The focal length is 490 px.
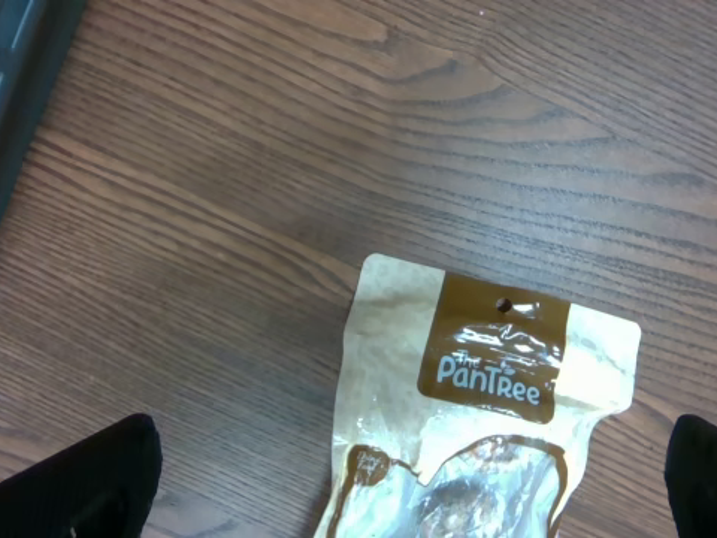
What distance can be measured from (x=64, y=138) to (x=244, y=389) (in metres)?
0.17

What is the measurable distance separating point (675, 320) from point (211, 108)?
27.7 cm

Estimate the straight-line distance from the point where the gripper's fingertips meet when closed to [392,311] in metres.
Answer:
0.16

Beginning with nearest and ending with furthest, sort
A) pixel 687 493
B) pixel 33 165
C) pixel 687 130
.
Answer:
pixel 687 493, pixel 687 130, pixel 33 165

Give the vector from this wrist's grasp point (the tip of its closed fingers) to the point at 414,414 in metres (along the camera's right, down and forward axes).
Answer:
(0.021, 0.041, 0.154)

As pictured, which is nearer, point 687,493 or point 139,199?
point 687,493

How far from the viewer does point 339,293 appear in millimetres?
267

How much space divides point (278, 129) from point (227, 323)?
0.357 ft

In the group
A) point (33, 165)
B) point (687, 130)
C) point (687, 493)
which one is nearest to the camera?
point (687, 493)

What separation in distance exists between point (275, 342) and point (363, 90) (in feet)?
0.47

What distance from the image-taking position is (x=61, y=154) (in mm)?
277

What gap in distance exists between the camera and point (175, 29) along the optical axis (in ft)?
0.87

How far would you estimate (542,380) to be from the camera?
0.775 feet

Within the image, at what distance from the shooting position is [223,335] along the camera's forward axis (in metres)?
0.28

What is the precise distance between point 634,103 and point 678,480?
0.737 ft

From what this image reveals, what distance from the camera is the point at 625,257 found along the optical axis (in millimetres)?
250

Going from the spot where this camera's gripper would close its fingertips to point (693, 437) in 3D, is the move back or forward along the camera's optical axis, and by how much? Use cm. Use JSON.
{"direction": "back", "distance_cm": 1.7}

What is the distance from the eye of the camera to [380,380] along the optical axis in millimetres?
256

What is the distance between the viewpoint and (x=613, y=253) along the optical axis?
251mm

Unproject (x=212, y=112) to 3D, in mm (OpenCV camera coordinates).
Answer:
(-77, -83, 267)

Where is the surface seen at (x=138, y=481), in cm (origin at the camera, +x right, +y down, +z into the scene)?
(-4.0, 3.9, 9.3)

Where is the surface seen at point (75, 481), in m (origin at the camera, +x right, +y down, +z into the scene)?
(-0.043, 0.032, 0.077)

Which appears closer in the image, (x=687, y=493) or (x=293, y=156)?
(x=687, y=493)

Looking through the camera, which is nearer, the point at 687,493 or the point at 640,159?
the point at 687,493

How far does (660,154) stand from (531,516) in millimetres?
203

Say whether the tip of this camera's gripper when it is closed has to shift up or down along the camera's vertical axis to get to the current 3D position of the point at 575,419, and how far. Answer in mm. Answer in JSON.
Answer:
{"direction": "down", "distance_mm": 41}

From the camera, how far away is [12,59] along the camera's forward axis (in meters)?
0.25
